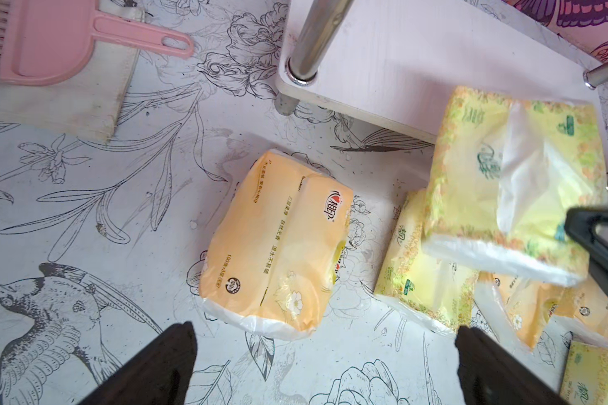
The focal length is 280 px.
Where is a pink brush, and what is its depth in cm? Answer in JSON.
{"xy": [23, 21], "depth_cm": 22.3}
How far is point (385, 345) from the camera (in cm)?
28.9
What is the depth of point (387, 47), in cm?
29.3
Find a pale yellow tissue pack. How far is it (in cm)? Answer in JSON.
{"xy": [280, 237], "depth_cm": 23.0}
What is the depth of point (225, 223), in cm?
22.5
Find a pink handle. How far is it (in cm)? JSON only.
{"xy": [130, 33], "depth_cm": 25.7}
